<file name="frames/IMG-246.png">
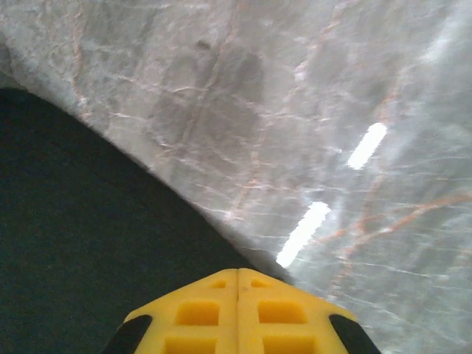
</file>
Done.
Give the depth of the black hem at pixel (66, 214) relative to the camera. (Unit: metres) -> 0.13 meters
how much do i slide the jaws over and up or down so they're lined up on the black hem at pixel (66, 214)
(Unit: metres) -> Left by 0.08 meters, then up by 0.00 meters
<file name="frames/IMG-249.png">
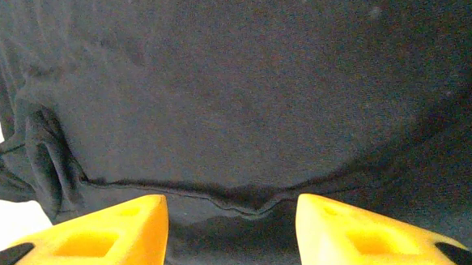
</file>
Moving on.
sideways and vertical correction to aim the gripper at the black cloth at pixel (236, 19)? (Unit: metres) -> Right by 0.00 meters, then up by 0.04 meters
